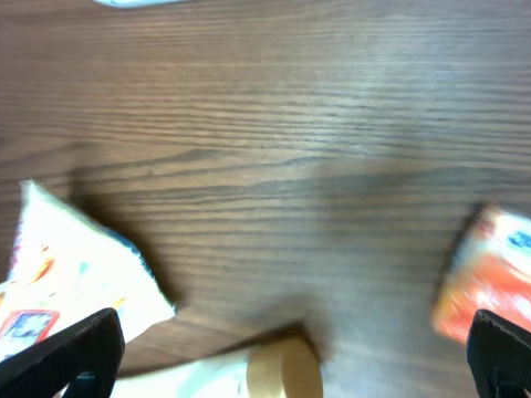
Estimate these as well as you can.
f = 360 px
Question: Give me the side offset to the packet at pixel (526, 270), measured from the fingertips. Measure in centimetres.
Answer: Right by 12cm

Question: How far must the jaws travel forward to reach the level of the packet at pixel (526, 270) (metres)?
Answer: ~0.08m

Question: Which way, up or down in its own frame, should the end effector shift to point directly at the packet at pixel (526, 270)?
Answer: Down

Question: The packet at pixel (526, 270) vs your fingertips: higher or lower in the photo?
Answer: Higher

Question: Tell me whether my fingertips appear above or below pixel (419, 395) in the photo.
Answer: Above

